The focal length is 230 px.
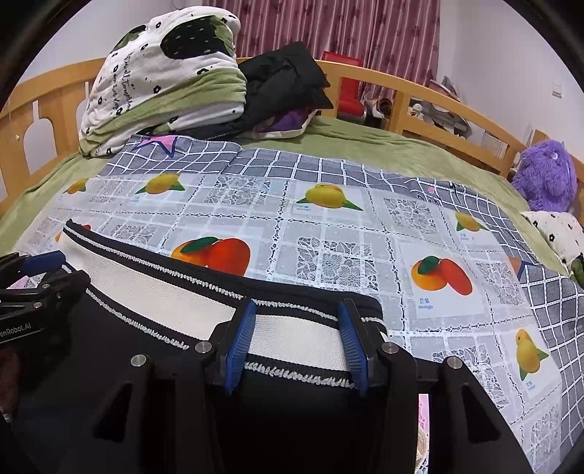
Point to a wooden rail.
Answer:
[420, 98]

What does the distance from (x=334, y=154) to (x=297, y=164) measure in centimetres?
14.0

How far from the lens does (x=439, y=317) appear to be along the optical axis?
174 millimetres

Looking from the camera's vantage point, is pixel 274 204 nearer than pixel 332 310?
No

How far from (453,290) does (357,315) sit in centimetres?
16.7

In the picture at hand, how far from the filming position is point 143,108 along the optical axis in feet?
1.237

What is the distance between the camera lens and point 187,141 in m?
0.410

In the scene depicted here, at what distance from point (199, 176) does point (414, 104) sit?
174.1 cm

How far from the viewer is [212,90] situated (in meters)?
0.383

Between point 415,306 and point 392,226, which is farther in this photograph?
point 392,226

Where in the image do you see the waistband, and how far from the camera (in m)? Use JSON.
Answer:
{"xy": [153, 288], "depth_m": 0.128}

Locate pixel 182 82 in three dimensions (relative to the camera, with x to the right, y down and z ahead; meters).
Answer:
(-0.259, -0.377, 0.357)

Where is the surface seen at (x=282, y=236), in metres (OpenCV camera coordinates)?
(-0.014, -0.012, 0.233)

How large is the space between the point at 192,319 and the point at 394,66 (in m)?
2.398

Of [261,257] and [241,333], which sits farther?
[261,257]

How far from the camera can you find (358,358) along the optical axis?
0.269ft

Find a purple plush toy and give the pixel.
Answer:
(548, 171)

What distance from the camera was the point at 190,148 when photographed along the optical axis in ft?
1.353

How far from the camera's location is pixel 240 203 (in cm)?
26.5

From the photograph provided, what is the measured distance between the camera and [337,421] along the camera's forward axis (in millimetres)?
80
